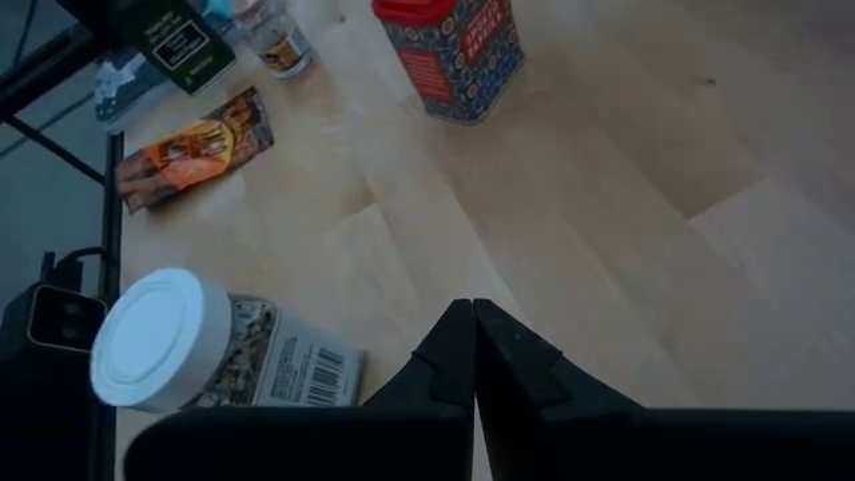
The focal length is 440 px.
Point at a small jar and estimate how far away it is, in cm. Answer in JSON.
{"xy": [201, 346], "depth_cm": 12.9}
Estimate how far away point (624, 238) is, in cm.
20.8
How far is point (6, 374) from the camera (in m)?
0.244
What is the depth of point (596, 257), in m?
0.209
